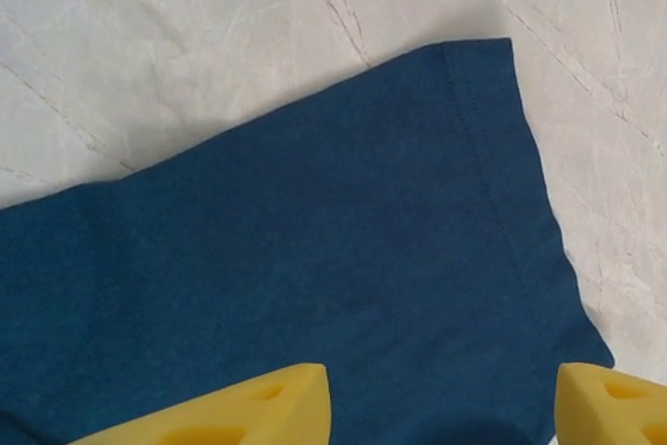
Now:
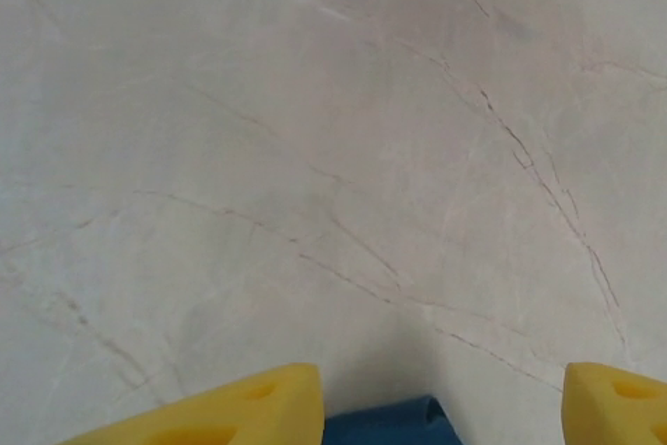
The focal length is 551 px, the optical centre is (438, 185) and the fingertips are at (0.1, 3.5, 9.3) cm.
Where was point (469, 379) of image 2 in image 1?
[522, 51]
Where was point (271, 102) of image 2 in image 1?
out of view
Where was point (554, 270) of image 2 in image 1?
out of view
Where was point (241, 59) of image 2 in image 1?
out of view
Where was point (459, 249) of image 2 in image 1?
out of view
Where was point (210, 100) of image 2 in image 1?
out of view
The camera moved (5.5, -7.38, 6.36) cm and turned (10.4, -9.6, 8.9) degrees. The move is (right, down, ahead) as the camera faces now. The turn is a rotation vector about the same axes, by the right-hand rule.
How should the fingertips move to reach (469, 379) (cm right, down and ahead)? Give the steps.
Match in image 1: (522, 51)
Lens distortion: small
Without the rotation = (522, 51) rotated by (-10.4, 9.6, -8.9) degrees = (601, 132)
Shift in y = 132 - 379 = -247 px
Pixels from centre = 132 - 185 = -53 px
Depth = (focal length * move down - pixels from centre * move ahead) / shift = (551 * (-7.38) - (-53) * 6.36) / (-247) = (-4066.38 - (-337.08)) / (-247) = -3729.3 / (-247) = 15.1 cm
Right of the camera = (x - centre x) * depth / focal length = (469 - 438) * 15.1 / 551 = 0.8 cm
Down from the camera = (y - centre y) * depth / focal length = (379 - 185) * 15.1 / 551 = 5.3 cm
From the fingertips = (right, down, depth) - fingertips = (0.8, 5.3, 15.1) - (0.1, 3.5, 9.3) = (0.7, 1.8, 5.8) cm
Would the fingertips close on that exact spot? no
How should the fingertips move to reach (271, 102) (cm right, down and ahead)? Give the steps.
Match in image 1: out of view, so can't triangulate
Depth by eye: about 14.2 cm
Right of the camera = (x - centre x) * depth / focal length = (271 - 438) * 14.2 / 551 = -4.3 cm
Down from the camera = (y - centre y) * depth / focal length = (102 - 185) * 14.2 / 551 = -2.1 cm
From the fingertips = (right, down, depth) - fingertips = (-4.3, -2.1, 14.2) - (0.1, 3.5, 9.3) = (-4.4, -5.6, 4.9) cm
Would the fingertips close on that exact spot? no
